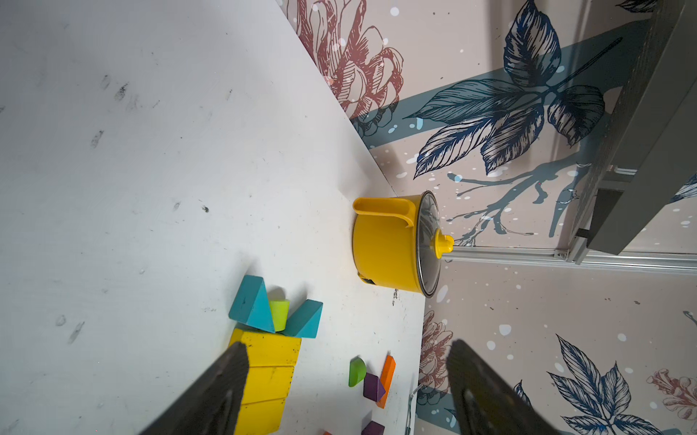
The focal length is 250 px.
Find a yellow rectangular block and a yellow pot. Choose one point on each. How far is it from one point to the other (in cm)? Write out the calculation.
Yellow rectangular block: at (269, 381), depth ≈ 26.1 cm
Yellow pot: at (400, 242), depth ≈ 37.9 cm
Offset across the image ≈ 20.8 cm
Depth offset = 37.9 - 26.1 = 11.8 cm
Total distance = √(offset across the image² + depth offset²) = √(20.8² + 11.8²) = 23.9 cm
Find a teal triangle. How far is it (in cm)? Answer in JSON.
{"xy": [250, 310], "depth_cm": 22.9}
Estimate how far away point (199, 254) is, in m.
0.219
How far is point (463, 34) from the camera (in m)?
0.331
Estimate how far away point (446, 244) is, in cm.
41.0
